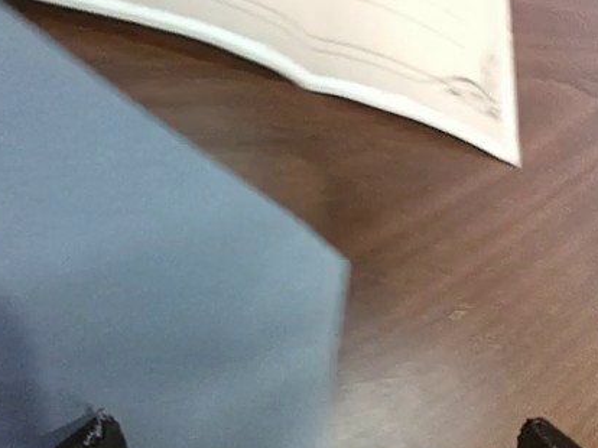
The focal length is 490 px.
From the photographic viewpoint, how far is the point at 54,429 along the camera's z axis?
3.66 inches

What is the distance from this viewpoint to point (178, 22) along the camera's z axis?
0.378 feet

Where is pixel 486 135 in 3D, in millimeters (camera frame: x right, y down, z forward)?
(67, -32, 164)

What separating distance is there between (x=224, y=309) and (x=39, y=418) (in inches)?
2.01

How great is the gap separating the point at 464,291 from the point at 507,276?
0.02 meters

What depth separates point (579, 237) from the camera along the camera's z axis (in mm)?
187

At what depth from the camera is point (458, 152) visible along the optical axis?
15.9 centimetres

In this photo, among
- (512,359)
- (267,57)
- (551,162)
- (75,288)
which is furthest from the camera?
(551,162)

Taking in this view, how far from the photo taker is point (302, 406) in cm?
12.0

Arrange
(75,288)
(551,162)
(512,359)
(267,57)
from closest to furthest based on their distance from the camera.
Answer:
1. (75,288)
2. (267,57)
3. (512,359)
4. (551,162)

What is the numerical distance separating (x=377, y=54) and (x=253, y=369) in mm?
100

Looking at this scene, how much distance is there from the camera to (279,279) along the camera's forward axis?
123 mm

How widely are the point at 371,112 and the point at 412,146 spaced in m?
0.02

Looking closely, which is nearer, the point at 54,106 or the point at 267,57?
the point at 54,106

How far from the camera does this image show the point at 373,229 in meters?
0.14

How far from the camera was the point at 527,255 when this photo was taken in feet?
0.55

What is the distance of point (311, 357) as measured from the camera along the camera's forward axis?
0.12 meters

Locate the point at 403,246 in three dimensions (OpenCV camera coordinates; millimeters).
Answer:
(31, 7, 142)

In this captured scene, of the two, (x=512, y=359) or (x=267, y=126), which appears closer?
(x=267, y=126)

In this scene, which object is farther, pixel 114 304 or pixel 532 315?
pixel 532 315

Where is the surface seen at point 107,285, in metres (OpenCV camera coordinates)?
(-0.043, 0.014, 0.104)

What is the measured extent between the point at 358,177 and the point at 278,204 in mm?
27

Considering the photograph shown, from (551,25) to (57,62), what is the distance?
8.65 inches
